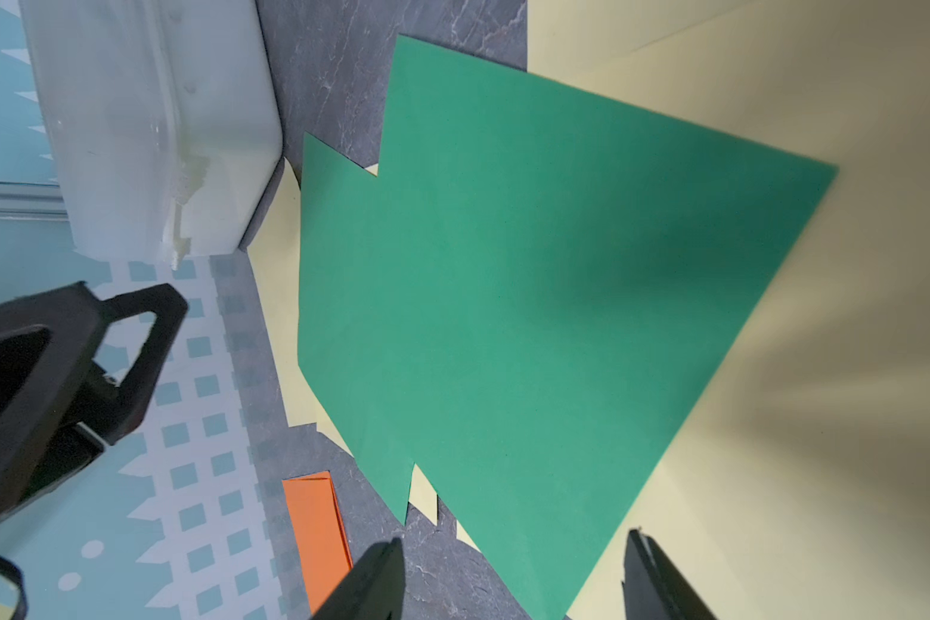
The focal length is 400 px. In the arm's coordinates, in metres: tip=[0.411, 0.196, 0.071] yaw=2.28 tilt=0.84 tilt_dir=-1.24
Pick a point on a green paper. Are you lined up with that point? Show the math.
Green paper: pixel (537, 279)
Going straight down, the gripper lands at: (635, 484)
Gap right in the picture ~ -0.045 m
Gap up in the picture ~ 0.063 m
Picture right, in the arm's axes = (cos(yaw), sin(yaw)) = (cos(2.28), sin(2.28)) = (-0.651, 0.759)
Picture up, in the arm's axes = (-sin(yaw), cos(yaw)) = (-0.759, -0.651)
Move = gap right * picture right + gap up * picture up = -0.045 * (-0.651, 0.759) + 0.063 * (-0.759, -0.651) = (-0.019, -0.075) m
New position = tip + move = (0.411, 0.196) + (-0.019, -0.075) = (0.392, 0.121) m
Distance to move = sqrt((-0.019)**2 + (-0.075)**2) = 0.077 m
Lined up (within 0.02 m)? 0.077 >= 0.02, so no
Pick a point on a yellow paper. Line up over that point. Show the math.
Yellow paper: pixel (871, 473)
Going straight down, the gripper lands at: (635, 484)
Gap right in the picture ~ 0.056 m
Gap up in the picture ~ 0.024 m
Picture right, in the arm's axes = (cos(yaw), sin(yaw)) = (cos(2.28), sin(2.28)) = (-0.651, 0.759)
Picture up, in the arm's axes = (-sin(yaw), cos(yaw)) = (-0.759, -0.651)
Move = gap right * picture right + gap up * picture up = 0.056 * (-0.651, 0.759) + 0.024 * (-0.759, -0.651) = (-0.055, 0.027) m
New position = tip + move = (0.411, 0.196) + (-0.055, 0.027) = (0.356, 0.223) m
Distance to move = sqrt((-0.055)**2 + 0.027**2) = 0.061 m
Lined up before moving (within 0.02 m)? 0.061 >= 0.02, so no
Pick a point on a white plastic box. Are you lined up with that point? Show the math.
White plastic box: pixel (152, 73)
Going straight down, the gripper lands at: (635, 484)
Gap right in the picture ~ -0.309 m
Gap up in the picture ~ 0.182 m
Picture right, in the arm's axes = (cos(yaw), sin(yaw)) = (cos(2.28), sin(2.28)) = (-0.651, 0.759)
Picture up, in the arm's axes = (-sin(yaw), cos(yaw)) = (-0.759, -0.651)
Move = gap right * picture right + gap up * picture up = -0.309 * (-0.651, 0.759) + 0.182 * (-0.759, -0.651) = (0.063, -0.353) m
New position = tip + move = (0.411, 0.196) + (0.063, -0.353) = (0.474, -0.157) m
Distance to move = sqrt(0.063**2 + (-0.353)**2) = 0.359 m
Lined up (within 0.02 m)? 0.359 >= 0.02, so no
